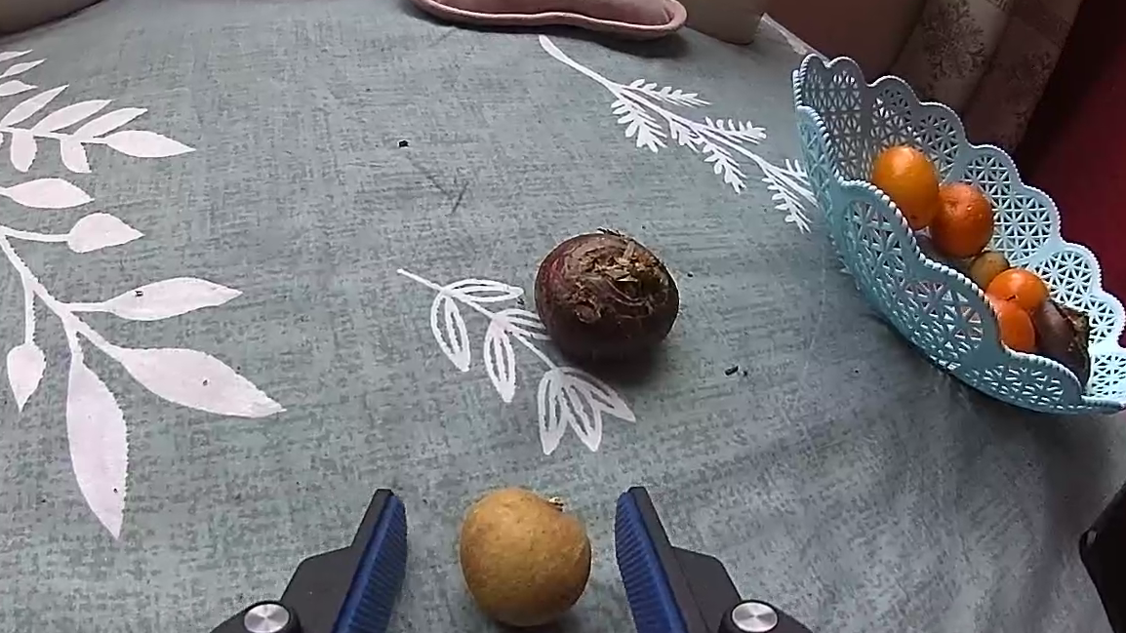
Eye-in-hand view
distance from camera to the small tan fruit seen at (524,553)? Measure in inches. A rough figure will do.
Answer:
4
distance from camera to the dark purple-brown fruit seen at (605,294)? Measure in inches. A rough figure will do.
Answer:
6
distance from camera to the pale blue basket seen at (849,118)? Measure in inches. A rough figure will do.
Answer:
10
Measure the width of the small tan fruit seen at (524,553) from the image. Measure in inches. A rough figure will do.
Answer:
1
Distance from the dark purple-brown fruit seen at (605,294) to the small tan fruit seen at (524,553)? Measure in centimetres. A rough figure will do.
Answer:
8
